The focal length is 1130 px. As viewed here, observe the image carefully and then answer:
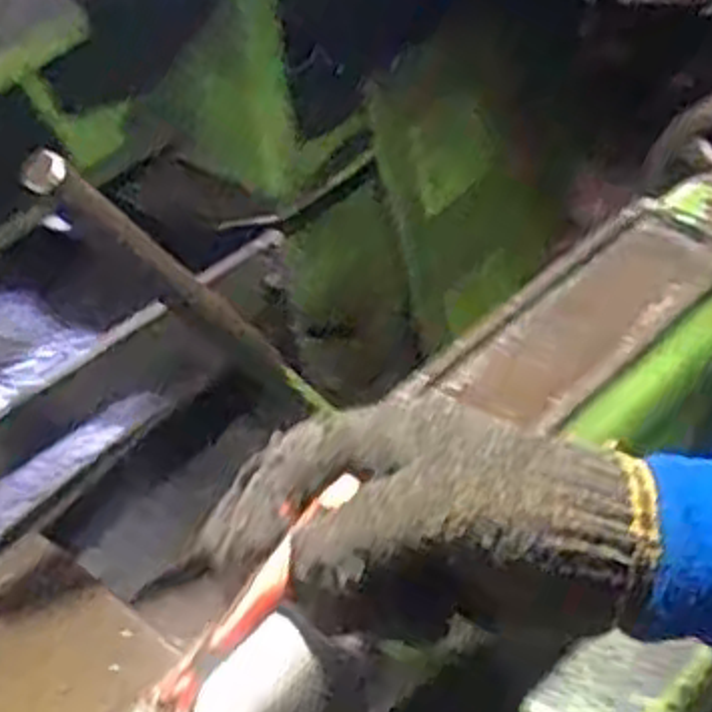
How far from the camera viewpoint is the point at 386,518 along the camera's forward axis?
15.62 inches

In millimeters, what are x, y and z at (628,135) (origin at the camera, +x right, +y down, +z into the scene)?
(275, -220, 1179)

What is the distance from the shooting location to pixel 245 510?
416 millimetres

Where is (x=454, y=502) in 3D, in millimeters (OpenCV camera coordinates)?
(34, 51, 392)

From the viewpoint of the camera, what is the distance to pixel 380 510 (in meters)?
0.399

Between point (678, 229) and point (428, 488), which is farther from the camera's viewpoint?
point (678, 229)

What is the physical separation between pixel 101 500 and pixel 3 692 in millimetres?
822

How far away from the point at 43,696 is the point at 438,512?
16.44 inches

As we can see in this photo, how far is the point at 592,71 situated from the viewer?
106.1cm

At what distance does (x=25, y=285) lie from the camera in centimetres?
157.7

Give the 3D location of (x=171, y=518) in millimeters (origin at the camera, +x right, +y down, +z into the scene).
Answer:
(-255, 225, 1549)

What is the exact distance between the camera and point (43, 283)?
5.183 feet

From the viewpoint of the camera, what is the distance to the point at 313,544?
0.398 m

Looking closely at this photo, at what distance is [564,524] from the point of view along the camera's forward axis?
1.303ft

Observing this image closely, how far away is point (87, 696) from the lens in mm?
700

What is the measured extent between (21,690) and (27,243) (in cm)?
92.3

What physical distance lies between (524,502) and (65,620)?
45.8cm

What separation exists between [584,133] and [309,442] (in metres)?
0.848

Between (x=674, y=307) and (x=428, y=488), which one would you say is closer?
(x=428, y=488)

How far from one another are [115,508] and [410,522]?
46.94 inches
